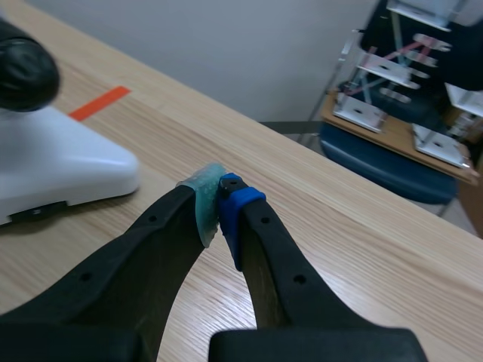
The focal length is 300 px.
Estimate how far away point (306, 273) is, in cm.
6.9
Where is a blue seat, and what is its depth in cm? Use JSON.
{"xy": [406, 177], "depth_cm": 87.9}
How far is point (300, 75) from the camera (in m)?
1.242
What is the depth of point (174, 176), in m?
0.326
